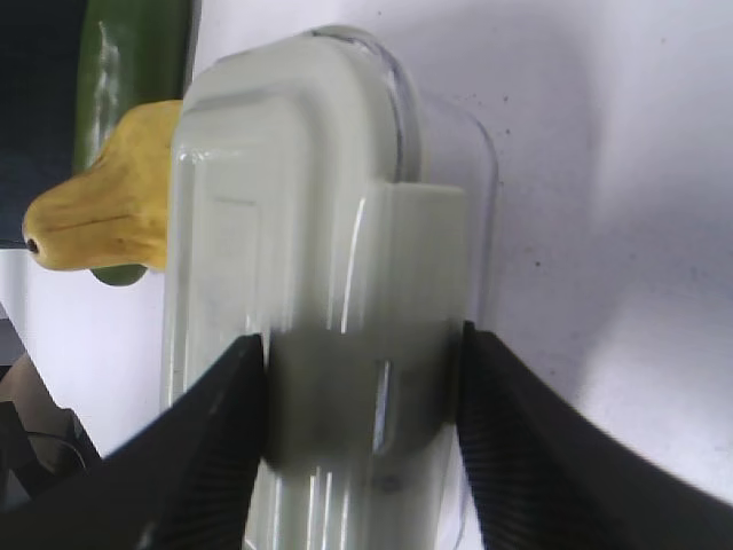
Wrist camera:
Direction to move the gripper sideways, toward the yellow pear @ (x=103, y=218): left.
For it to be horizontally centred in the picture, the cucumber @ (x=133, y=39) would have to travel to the right.
